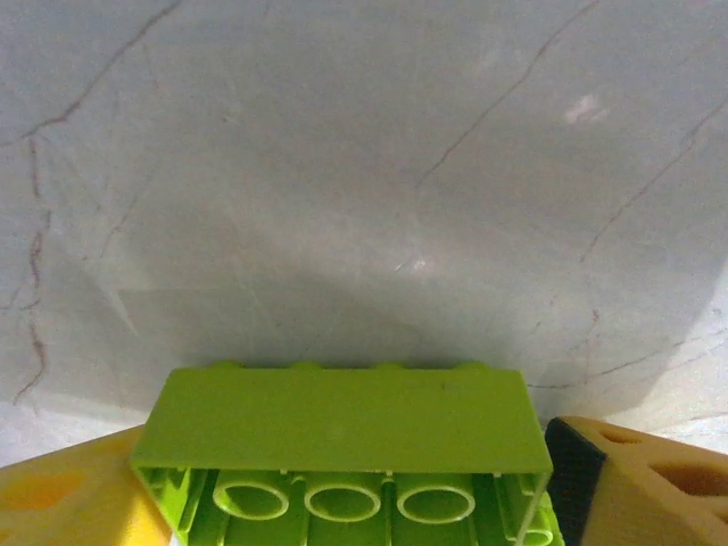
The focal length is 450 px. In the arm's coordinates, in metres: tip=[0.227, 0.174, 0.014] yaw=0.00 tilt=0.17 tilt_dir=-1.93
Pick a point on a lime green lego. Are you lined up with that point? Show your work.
Lime green lego: at (341, 437)
Where the gripper would land: (365, 443)
Gap right in the picture ≈ -0.003 m
Gap up in the picture ≈ 0.022 m
Picture right, in the arm's axes = (cos(yaw), sin(yaw)) = (cos(0.00), sin(0.00)) = (1.000, 0.000)
Picture up, in the arm's axes = (-sin(yaw), cos(yaw)) = (0.000, 1.000)
Move = gap right × picture right + gap up × picture up = -0.003 × (1.000, 0.000) + 0.022 × (0.000, 1.000) = (-0.003, 0.022) m
New position = tip + move = (0.227, 0.174) + (-0.003, 0.022) = (0.224, 0.196) m
Length of the move = √((-0.003)² + 0.022²) = 0.022 m
Lined up (within 0.02 m)? 0.022 ≥ 0.02, so no
